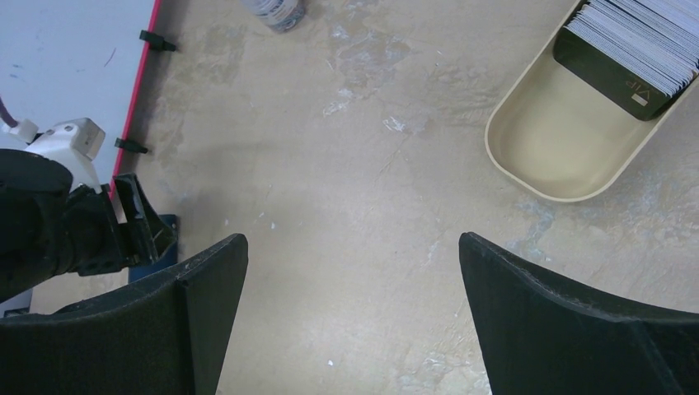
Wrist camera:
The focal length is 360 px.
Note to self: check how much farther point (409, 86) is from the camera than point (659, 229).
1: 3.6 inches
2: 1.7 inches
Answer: 1
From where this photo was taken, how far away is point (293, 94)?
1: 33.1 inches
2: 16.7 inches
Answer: 2
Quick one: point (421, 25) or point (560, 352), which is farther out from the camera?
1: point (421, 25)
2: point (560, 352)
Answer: 1
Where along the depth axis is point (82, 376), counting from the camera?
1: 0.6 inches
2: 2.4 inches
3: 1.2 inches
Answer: 2
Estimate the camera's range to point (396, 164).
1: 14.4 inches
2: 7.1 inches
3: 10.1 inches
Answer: 1
